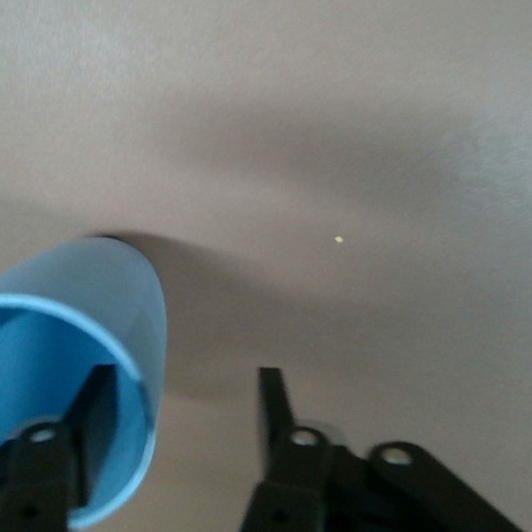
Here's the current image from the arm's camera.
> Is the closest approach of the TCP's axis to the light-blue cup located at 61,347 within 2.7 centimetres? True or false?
false
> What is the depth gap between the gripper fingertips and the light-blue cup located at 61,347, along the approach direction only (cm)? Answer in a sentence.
Looking down the gripper's axis, the fingertips are behind the light-blue cup located at 61,347 by 5.9 centimetres.
